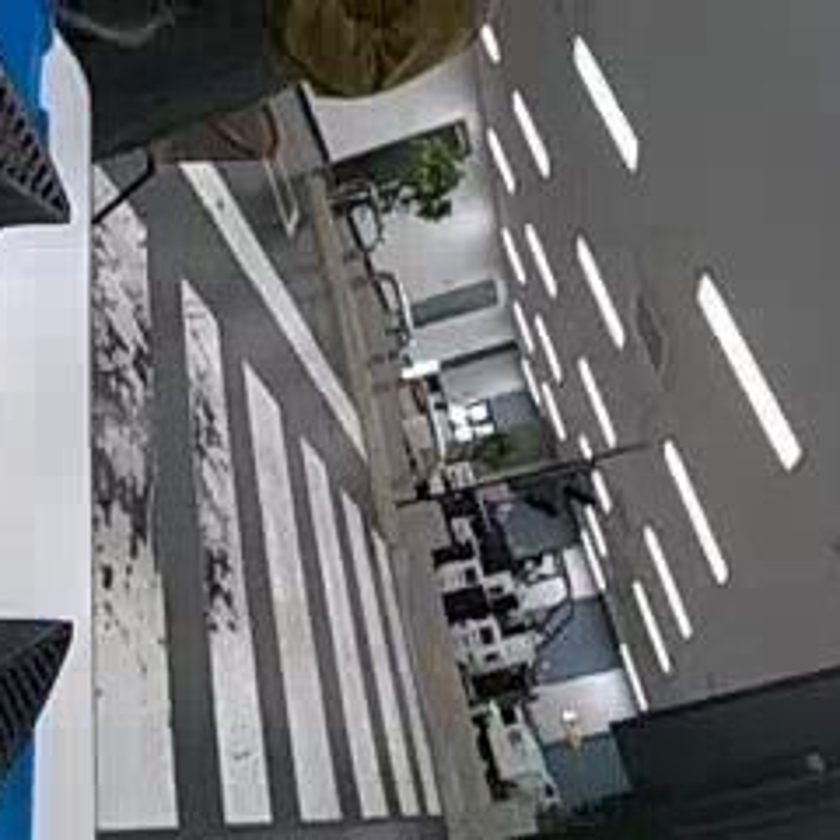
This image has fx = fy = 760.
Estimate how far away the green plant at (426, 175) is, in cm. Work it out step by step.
Actual span ≈ 76.3 cm
Edge pixels: (414, 209), (441, 140)
Span in the image = √((441 − 414)² + (209 − 140)²) = 74 px
Distance from the camera = focal length × actual span ÷ span in the image = 760 × 76.3 ÷ 74 = 783.6 cm
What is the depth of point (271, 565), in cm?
354.2
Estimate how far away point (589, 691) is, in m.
10.678
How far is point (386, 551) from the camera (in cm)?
681.7
